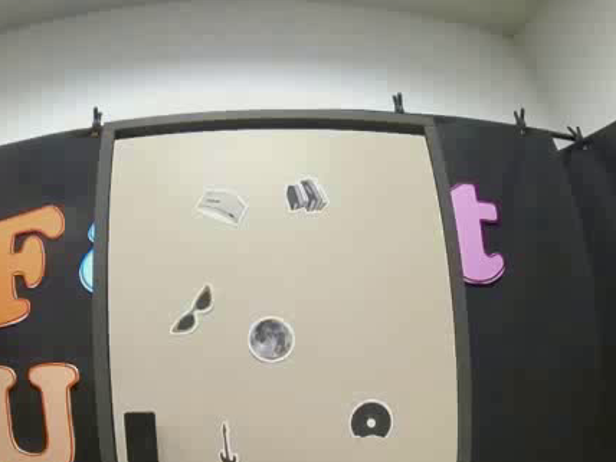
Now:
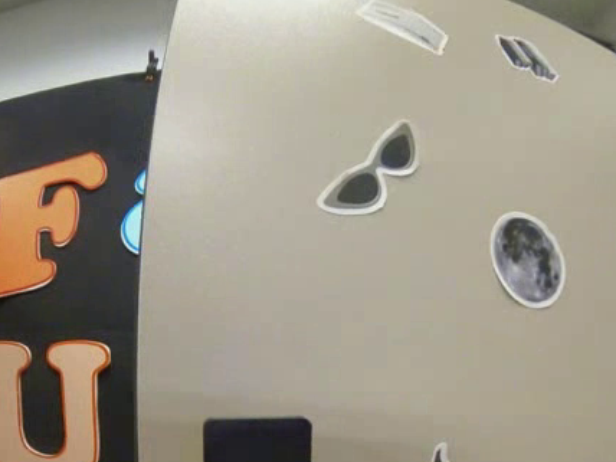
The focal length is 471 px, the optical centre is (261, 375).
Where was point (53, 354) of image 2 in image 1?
[34, 374]
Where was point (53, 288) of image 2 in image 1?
[29, 322]
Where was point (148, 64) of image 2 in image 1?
[93, 120]
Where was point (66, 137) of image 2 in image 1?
[29, 189]
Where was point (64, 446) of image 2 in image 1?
[46, 446]
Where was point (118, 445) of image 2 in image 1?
[88, 444]
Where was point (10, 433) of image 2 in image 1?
[2, 439]
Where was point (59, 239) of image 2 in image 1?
[31, 281]
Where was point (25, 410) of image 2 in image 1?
[13, 420]
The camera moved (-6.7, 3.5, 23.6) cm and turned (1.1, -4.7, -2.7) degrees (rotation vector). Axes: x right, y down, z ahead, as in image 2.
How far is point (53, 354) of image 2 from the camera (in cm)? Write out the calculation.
In image 1: (34, 374)
Lens distortion: too large to triangulate
Depth by eye ~ 75.3 cm
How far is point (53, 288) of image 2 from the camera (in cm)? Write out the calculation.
In image 1: (29, 322)
Lens distortion: too large to triangulate
Depth by eye ~ 75.4 cm
